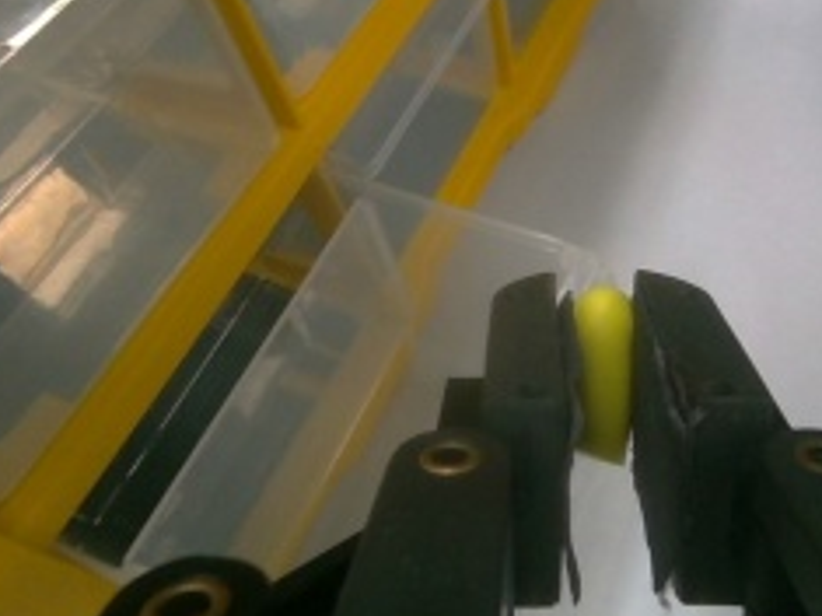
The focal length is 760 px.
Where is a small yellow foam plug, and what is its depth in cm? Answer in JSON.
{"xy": [599, 309], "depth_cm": 9.1}
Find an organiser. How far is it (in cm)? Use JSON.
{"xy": [22, 159], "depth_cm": 14.1}
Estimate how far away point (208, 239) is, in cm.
19.3
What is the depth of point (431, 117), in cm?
29.5
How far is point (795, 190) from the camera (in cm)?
32.9
